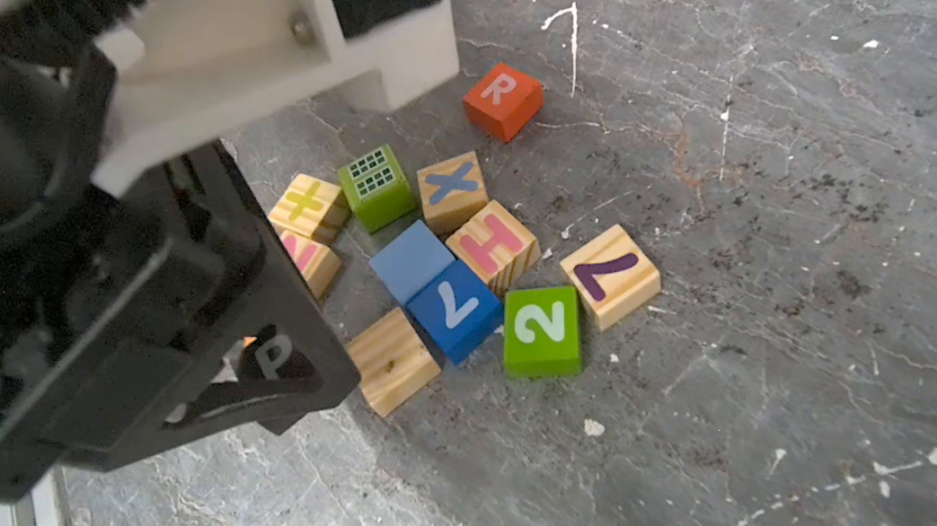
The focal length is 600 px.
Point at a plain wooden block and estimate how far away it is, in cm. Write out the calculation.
Position in the image: (397, 366)
Edge pixels: (366, 330), (414, 393)
Apparent size = √((414 − 366)² + (393 − 330)²) = 79 px
True size ≈ 3.2 cm
Distance from the camera = focal length × true size / apparent size = 600 × 3.2 / 79 = 24.3 cm
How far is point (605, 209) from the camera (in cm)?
27.4
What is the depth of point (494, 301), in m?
0.245
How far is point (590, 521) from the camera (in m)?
0.212
